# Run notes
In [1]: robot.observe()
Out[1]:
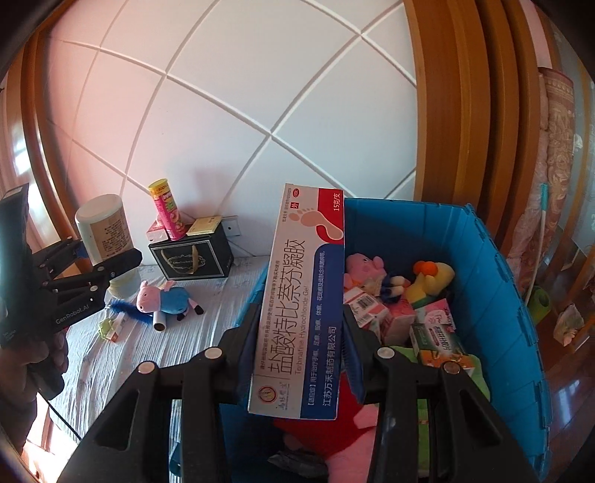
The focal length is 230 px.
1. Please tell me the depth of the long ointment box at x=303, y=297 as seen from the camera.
~107 millimetres
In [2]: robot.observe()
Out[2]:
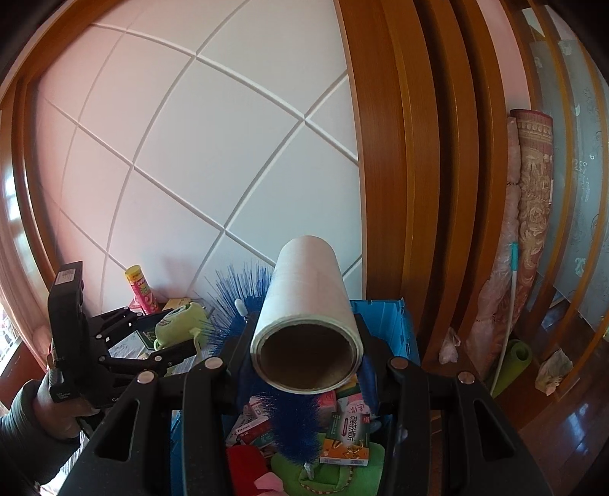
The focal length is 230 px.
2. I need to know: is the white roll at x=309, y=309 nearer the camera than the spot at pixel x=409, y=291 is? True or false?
true
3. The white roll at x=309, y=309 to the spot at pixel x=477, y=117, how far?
~738 millimetres
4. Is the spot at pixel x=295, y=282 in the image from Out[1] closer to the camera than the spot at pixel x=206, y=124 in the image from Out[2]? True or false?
true
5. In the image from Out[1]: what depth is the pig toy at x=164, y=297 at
~626 millimetres
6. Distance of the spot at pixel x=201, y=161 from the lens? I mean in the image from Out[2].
~626 millimetres
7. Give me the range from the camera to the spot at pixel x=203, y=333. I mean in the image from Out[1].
~613 millimetres
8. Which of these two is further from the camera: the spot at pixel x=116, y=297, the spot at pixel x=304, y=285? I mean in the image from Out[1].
the spot at pixel x=116, y=297
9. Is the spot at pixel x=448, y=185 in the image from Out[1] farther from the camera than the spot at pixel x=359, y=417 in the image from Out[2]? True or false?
true
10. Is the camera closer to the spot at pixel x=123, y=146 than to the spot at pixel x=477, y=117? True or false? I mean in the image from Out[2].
false
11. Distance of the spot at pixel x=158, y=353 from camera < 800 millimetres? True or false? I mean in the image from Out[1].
true
